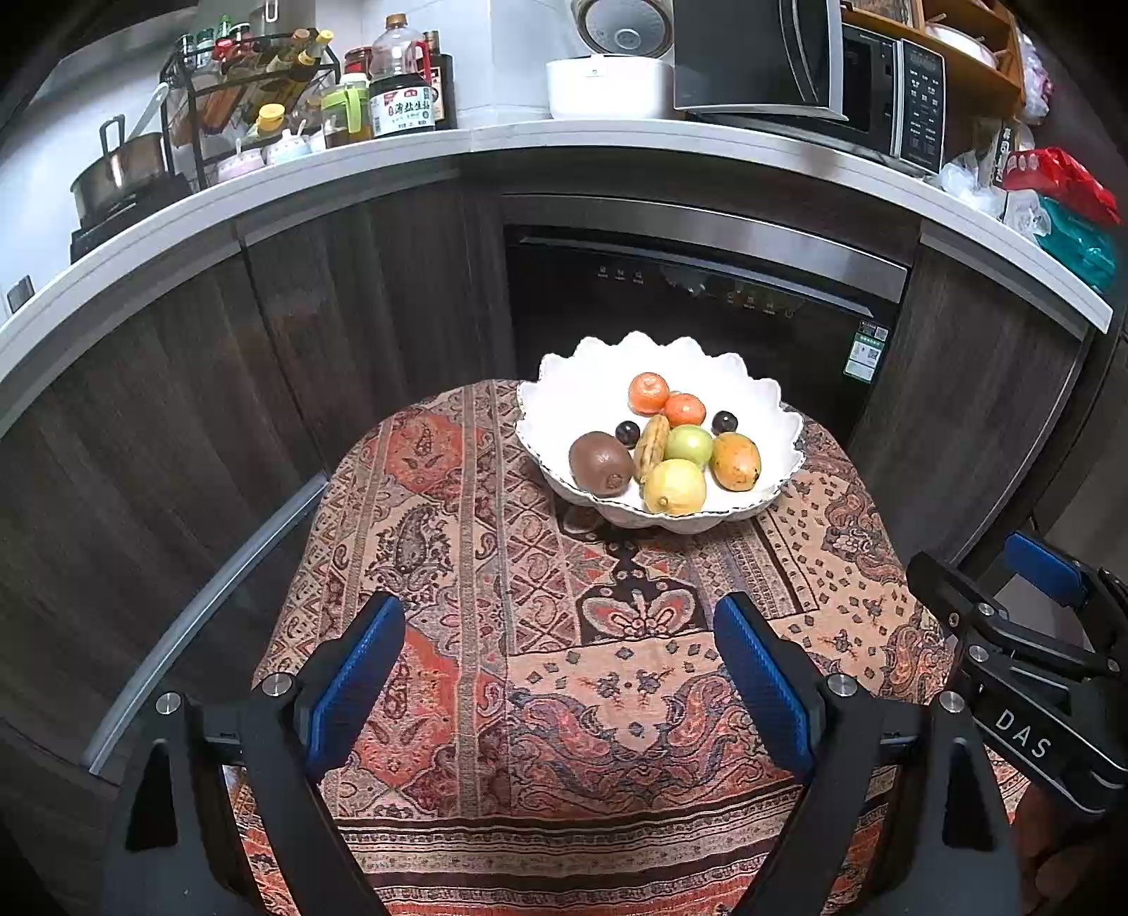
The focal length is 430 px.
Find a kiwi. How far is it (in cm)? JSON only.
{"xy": [601, 462], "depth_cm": 37.9}
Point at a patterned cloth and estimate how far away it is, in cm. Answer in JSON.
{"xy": [558, 749], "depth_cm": 24.9}
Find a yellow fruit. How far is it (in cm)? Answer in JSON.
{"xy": [675, 485], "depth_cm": 34.4}
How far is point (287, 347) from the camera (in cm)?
41.2
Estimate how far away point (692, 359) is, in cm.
49.5
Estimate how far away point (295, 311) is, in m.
0.404
